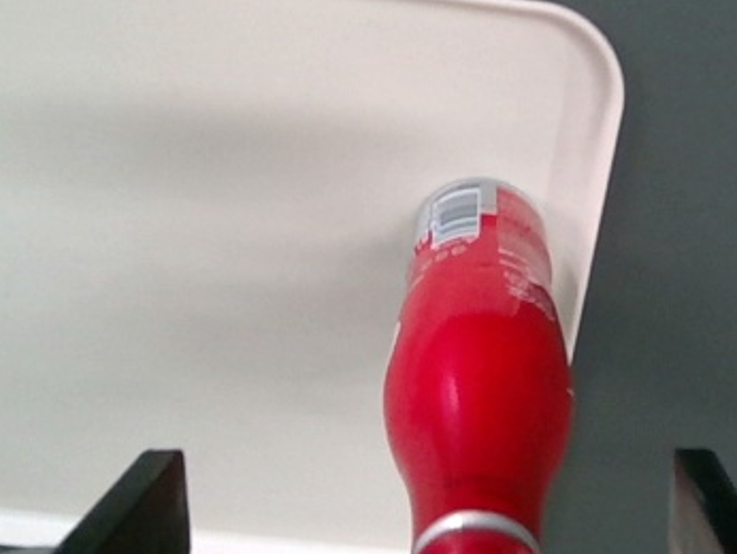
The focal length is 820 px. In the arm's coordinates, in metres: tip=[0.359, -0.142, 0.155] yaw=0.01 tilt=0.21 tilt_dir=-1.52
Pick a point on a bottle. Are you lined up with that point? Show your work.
Bottle: pixel (478, 373)
Spot straight below the gripper: (431, 320)
Offset right in the image ≈ 0.011 m
Offset up in the image ≈ -0.004 m
Image right, in the arm's axes = (cos(yaw), sin(yaw)) = (cos(0.01), sin(0.01)) = (1.000, 0.010)
Image up, in the arm's axes = (-sin(yaw), cos(yaw)) = (-0.010, 1.000)
Move = offset right × image right + offset up × image up = 0.011 × (1.000, 0.010) + (-0.004) × (-0.010, 1.000) = (0.011, -0.004) m
Goal = tip + move = (0.359, -0.142) + (0.011, -0.004) = (0.370, -0.146) m
Distance to move = √(0.011² + (-0.004)²) = 0.012 m
Lined up (within 0.02 m)? 0.012 < 0.02, so yes
